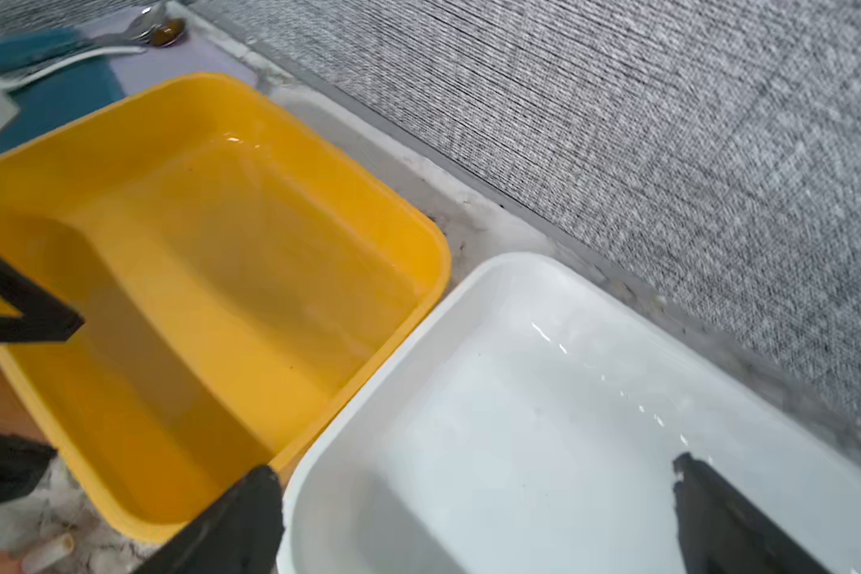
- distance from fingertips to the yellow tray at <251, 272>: 13.7 inches
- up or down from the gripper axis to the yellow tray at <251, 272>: down
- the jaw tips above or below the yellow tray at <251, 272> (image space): below
